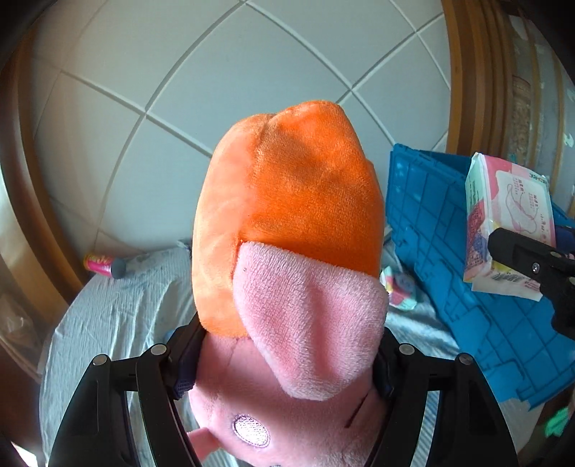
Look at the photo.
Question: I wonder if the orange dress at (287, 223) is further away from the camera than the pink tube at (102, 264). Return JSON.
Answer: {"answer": false}

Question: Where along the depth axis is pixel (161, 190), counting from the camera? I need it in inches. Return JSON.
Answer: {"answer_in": 22.5}

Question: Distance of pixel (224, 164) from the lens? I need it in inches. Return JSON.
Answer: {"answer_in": 3.4}

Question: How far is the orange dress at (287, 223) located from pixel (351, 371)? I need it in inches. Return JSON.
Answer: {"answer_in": 2.2}

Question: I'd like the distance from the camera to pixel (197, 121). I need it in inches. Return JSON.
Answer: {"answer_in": 19.4}

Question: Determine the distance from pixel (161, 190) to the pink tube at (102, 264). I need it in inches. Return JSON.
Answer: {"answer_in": 12.3}

